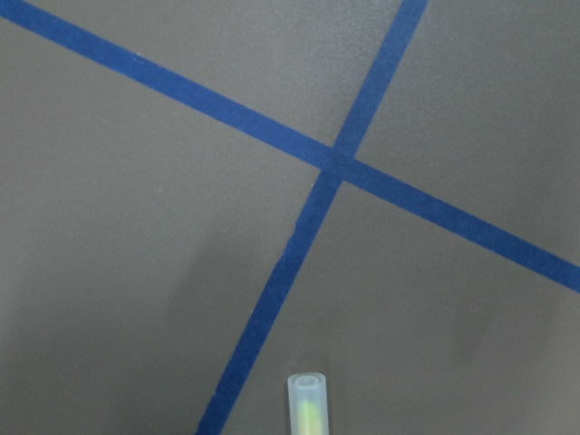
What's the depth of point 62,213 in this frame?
roughly 17.6 cm
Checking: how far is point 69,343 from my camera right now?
roughly 17.7 cm
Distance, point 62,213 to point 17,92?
roughly 5.4 cm
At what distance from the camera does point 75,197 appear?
roughly 17.6 cm
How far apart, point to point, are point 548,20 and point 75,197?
roughly 21.3 cm
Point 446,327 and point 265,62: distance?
roughly 13.6 cm
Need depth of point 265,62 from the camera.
roughly 17.5 cm
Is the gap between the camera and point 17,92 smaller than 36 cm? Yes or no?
yes
